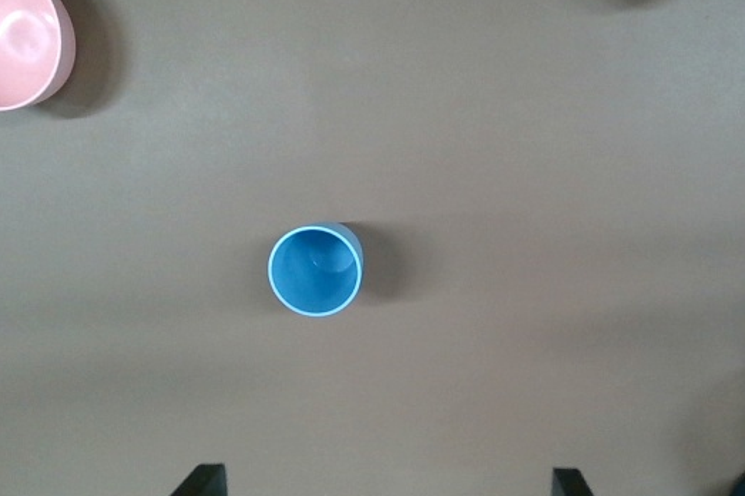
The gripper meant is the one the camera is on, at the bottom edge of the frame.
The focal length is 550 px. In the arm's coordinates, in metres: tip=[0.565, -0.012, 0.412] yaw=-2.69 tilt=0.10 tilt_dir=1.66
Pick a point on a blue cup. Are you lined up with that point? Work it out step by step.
Blue cup: pixel (318, 260)
Where the gripper would land: (431, 252)
Gap right in the image: about -0.116 m
Gap up in the image: about -0.006 m
Image right, in the arm's axes = (cos(yaw), sin(yaw)) = (cos(-2.69), sin(-2.69)) = (-0.900, -0.436)
Image up, in the arm's axes = (-sin(yaw), cos(yaw)) = (0.436, -0.900)
Move = gap right * image right + gap up * image up = -0.116 * (-0.900, -0.436) + (-0.006) * (0.436, -0.900) = (0.102, 0.056) m
Target = tip + move = (0.565, -0.012) + (0.102, 0.056) = (0.667, 0.044) m
Length of the move = sqrt(0.102^2 + 0.056^2) = 0.116 m
Lined up (within 0.02 m)? 0.116 >= 0.02, so no
